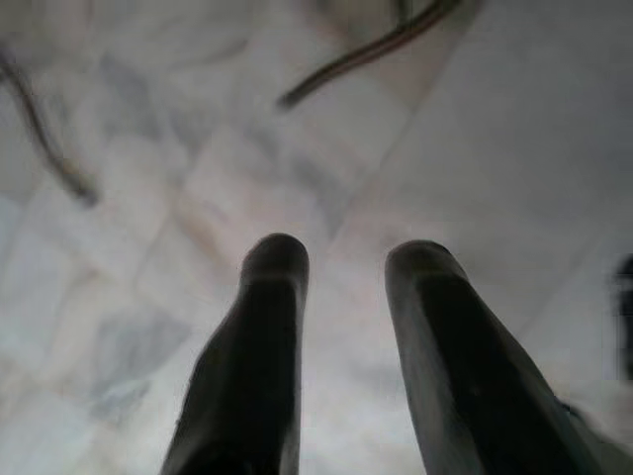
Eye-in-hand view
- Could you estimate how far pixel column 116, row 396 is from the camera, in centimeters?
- About 72.6 cm
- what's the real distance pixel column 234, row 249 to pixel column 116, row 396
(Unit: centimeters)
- About 35.2 cm
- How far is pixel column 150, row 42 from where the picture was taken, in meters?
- About 0.778 m
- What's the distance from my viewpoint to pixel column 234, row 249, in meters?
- About 0.673 m
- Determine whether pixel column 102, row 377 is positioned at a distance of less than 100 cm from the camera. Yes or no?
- Yes
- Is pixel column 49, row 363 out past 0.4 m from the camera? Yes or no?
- Yes
